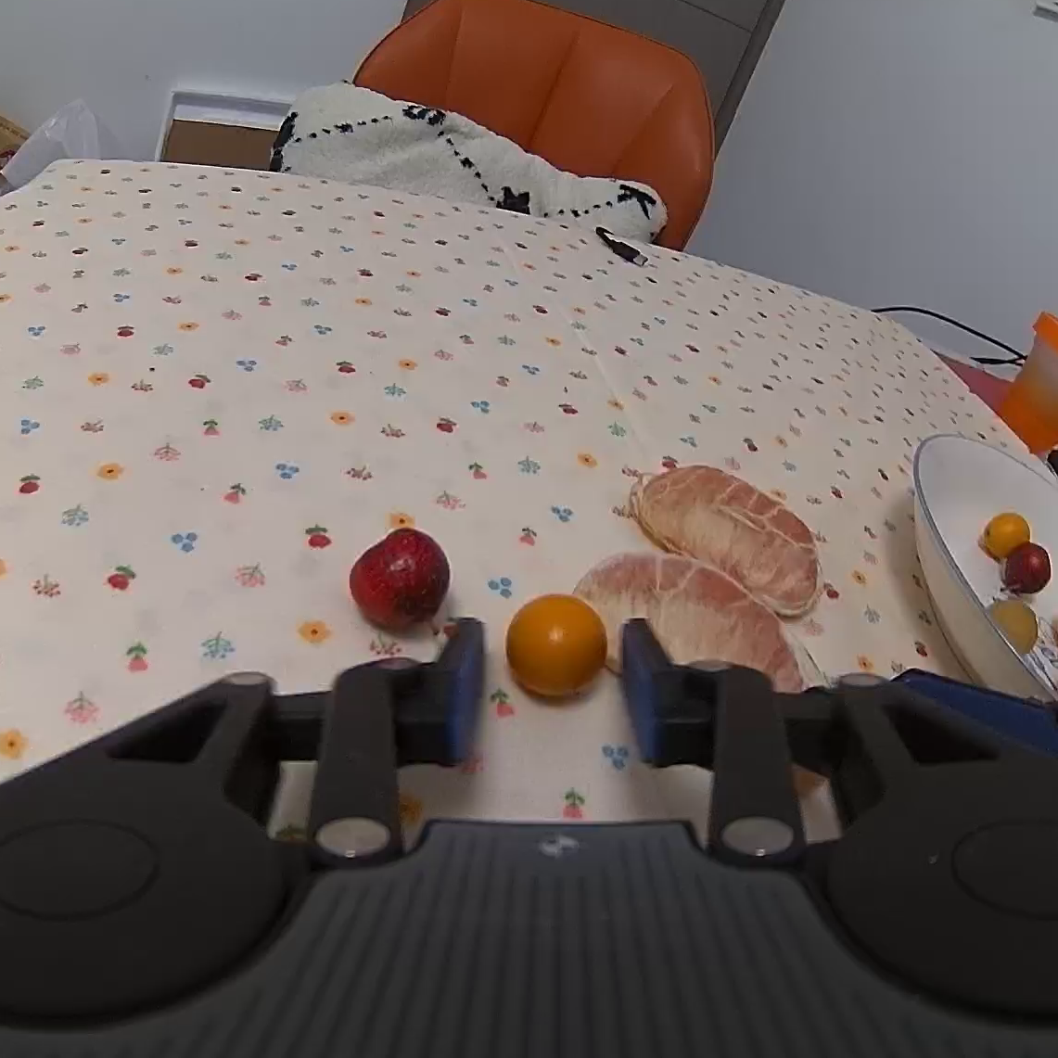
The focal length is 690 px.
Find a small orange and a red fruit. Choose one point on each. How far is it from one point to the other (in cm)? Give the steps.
Small orange: pixel (557, 644), depth ≈ 15.9 cm
Red fruit: pixel (400, 577), depth ≈ 16.0 cm
Difference across the image ≈ 4.1 cm
Depth difference = 16.0 - 15.9 = 0.1 cm
Total distance = sqrt(difference across the image^2 + depth difference^2) = sqrt(4.1^2 + 0.1^2) = 4.1 cm
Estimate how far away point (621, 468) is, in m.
0.257
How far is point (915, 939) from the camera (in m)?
0.042
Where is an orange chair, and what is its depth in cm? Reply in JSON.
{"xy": [563, 74], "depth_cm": 82.1}
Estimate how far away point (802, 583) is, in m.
0.220
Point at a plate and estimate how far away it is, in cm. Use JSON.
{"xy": [947, 594], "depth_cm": 21.9}
